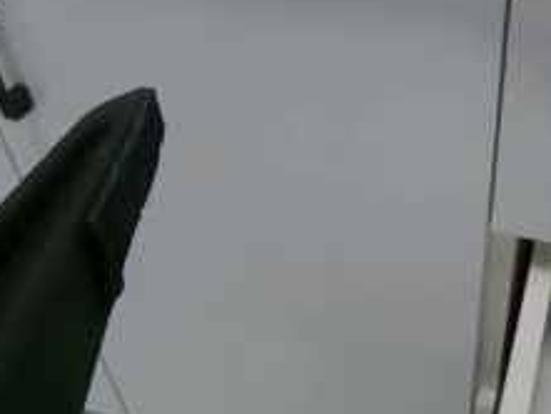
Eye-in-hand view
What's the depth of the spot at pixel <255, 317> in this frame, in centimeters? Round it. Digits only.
74
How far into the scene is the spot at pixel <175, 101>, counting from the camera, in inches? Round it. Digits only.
23
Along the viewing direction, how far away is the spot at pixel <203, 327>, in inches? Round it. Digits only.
31
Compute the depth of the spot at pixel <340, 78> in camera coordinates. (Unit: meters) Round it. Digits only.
0.51
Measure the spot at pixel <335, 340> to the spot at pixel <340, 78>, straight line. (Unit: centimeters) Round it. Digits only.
28
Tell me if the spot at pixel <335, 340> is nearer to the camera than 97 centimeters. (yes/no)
yes
